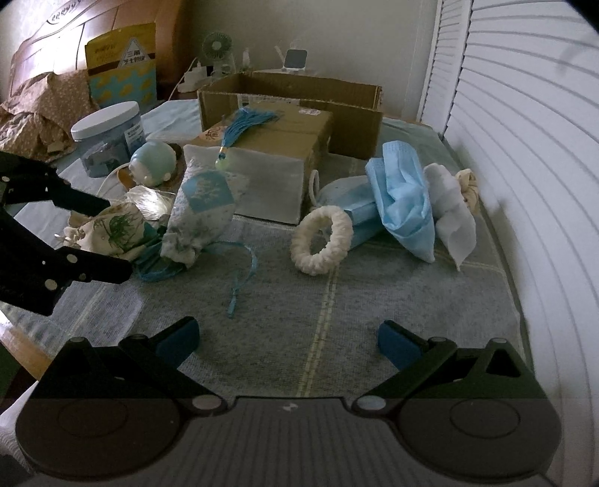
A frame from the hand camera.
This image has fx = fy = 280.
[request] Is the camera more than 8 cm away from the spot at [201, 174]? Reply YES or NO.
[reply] YES
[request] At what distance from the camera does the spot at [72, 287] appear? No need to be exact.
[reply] 17 cm
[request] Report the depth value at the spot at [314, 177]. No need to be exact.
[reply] 20 cm
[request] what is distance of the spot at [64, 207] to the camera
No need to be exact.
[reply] 16 cm
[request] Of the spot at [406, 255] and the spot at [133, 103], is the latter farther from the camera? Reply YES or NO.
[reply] YES
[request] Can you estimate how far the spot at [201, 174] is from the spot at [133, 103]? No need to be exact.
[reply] 23 cm
